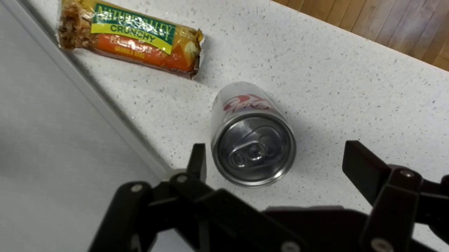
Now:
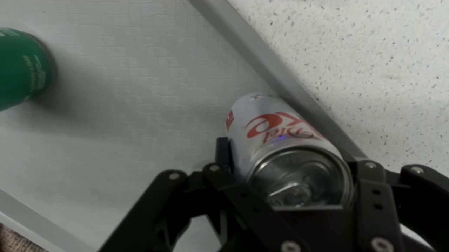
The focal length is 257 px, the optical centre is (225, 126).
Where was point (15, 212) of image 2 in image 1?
out of view
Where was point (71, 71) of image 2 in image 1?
out of view
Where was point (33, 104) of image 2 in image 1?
out of view
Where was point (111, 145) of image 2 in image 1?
out of view
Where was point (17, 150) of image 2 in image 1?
out of view
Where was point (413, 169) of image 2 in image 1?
on the gripper
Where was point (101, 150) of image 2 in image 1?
out of view
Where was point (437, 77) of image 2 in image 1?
hidden
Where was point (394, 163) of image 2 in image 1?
hidden
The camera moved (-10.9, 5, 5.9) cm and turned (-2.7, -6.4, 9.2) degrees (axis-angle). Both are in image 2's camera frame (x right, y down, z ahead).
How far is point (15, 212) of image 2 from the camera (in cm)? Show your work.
Match in image 1: out of view, so can't triangulate
Estimated depth ≈ 25.1 cm
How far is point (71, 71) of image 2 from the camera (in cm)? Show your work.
Match in image 1: out of view, so can't triangulate
Estimated depth ≈ 21.2 cm
